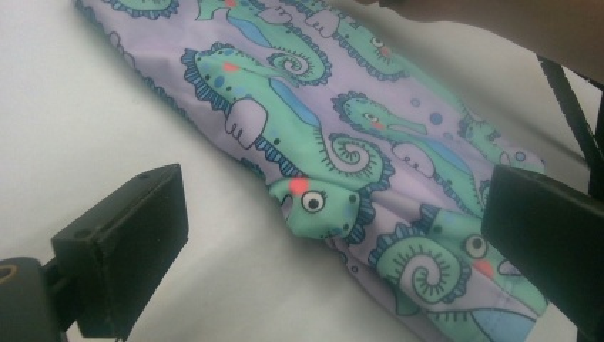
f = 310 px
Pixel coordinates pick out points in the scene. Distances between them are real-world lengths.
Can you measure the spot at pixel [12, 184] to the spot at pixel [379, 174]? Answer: Roughly 149 millimetres.
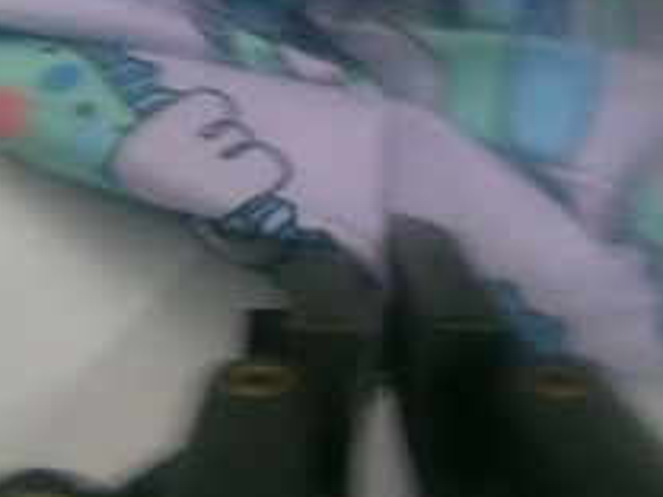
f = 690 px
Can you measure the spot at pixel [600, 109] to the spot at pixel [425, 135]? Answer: Roughly 40 millimetres.
